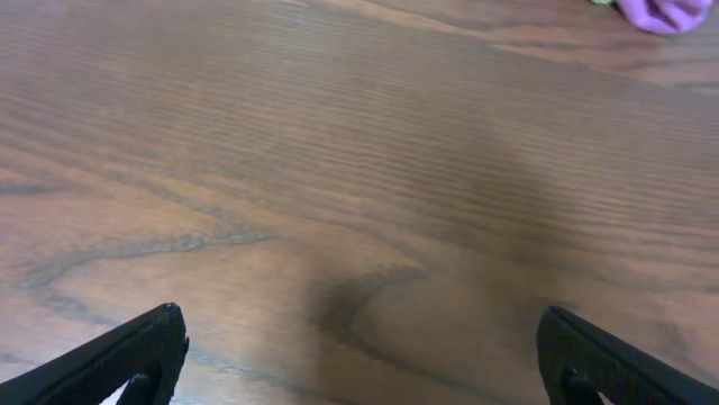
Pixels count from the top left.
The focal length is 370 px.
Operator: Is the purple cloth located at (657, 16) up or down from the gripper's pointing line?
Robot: Up.
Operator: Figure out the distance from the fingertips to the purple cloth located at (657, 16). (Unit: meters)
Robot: Approx. 0.35 meters.
